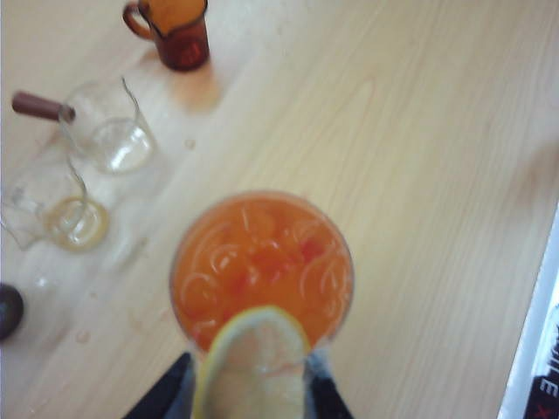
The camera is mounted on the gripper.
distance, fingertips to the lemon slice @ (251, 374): 0.026m
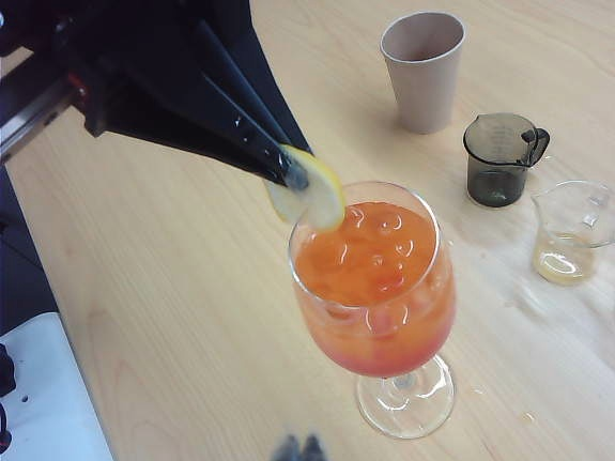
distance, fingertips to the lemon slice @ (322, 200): 0.120m
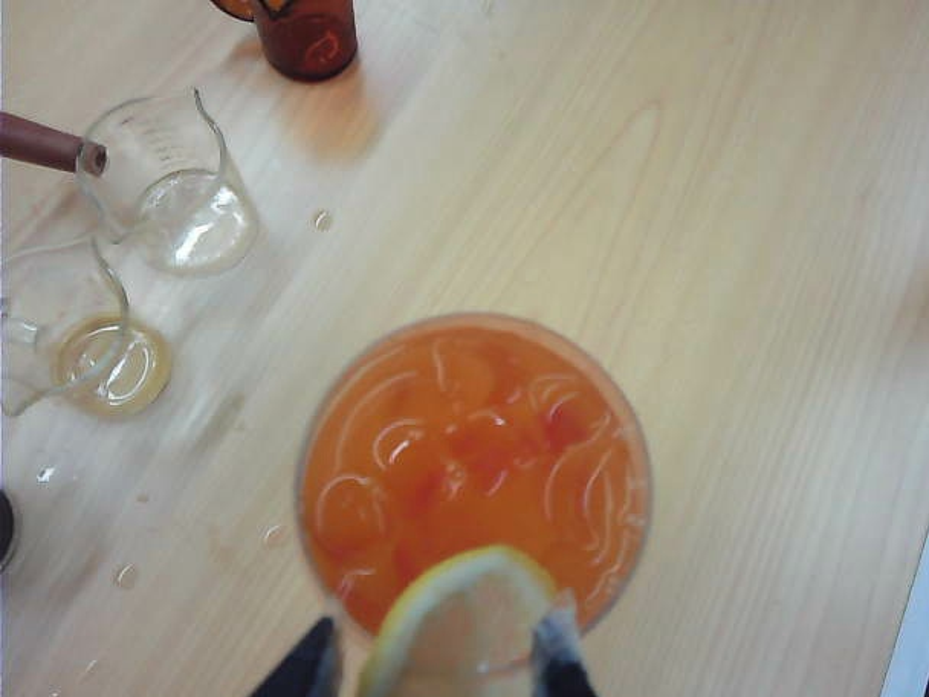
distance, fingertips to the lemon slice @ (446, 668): 0.016m
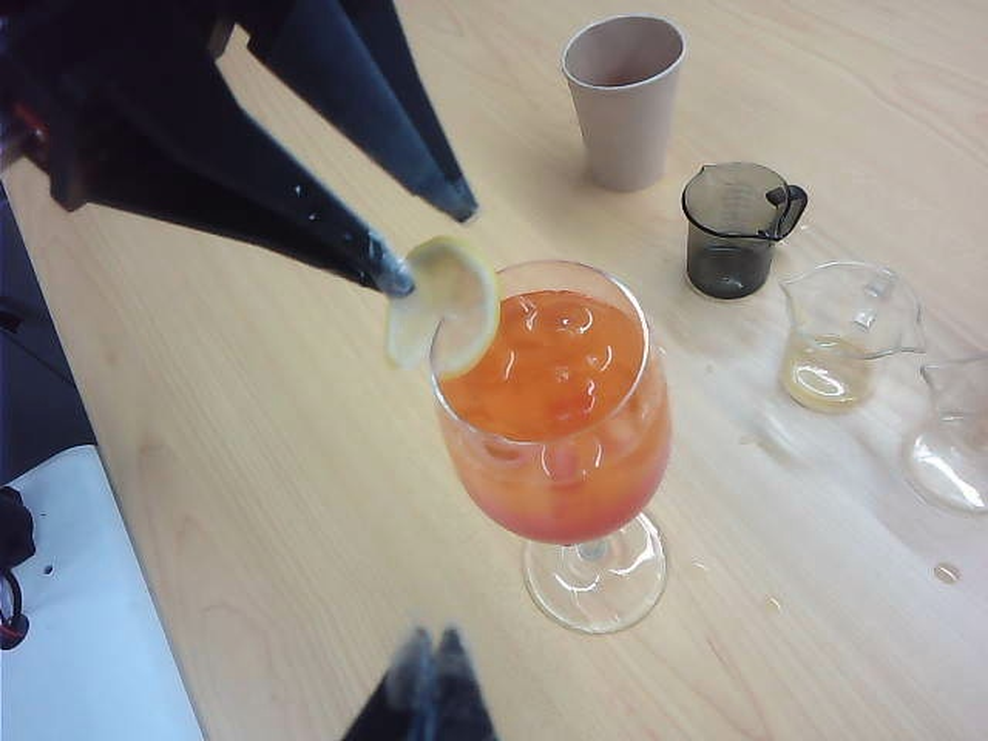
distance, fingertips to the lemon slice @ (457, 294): 0.126m
